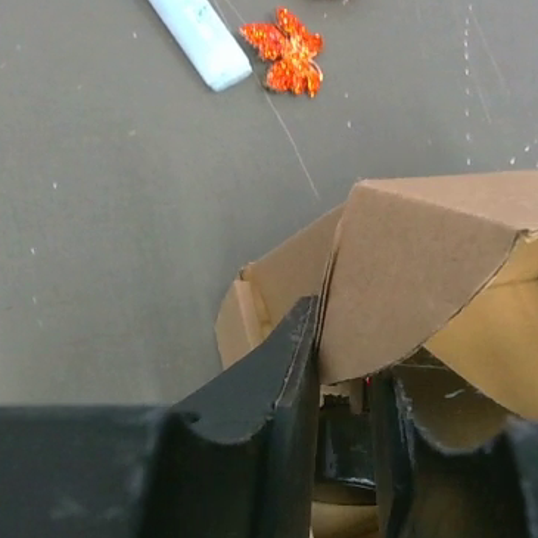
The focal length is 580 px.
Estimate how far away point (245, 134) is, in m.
0.27
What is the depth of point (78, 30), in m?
0.25
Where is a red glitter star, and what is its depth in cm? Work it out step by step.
Position in the image: (283, 43)
Edges: (275, 24), (310, 96)
Size in the image = √((310 - 275)² + (96 - 24)²) = 80 px
True size ≈ 3.8 cm
Distance from the camera = focal length × true size / size in the image = 580 × 3.8 / 80 = 27.6 cm
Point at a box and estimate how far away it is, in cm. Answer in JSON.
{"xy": [529, 279], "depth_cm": 29.1}
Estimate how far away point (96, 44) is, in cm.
25.0
